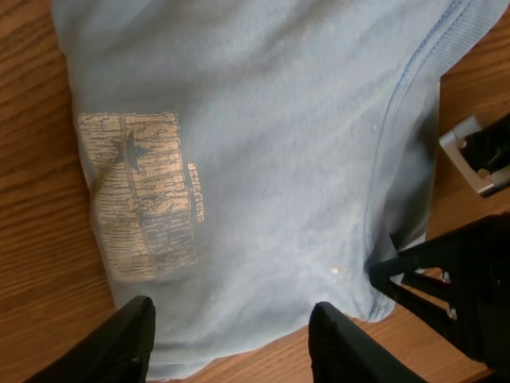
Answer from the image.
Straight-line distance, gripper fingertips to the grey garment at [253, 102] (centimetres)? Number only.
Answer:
10.8
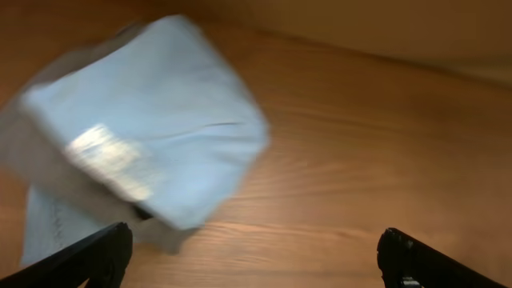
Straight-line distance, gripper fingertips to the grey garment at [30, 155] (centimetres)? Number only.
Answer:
33.6
